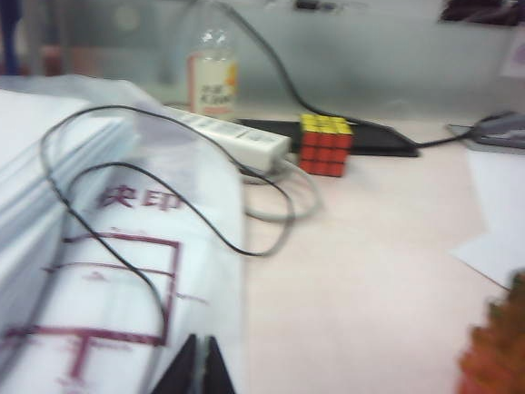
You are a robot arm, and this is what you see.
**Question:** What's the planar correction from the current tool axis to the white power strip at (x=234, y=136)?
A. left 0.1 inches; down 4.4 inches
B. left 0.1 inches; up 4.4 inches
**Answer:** A.

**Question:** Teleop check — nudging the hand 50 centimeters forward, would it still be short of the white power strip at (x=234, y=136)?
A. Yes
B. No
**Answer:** B.

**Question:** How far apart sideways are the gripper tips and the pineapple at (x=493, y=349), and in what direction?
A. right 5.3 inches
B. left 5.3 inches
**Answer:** A.

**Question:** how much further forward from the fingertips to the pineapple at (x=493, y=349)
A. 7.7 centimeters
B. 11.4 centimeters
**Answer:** A.

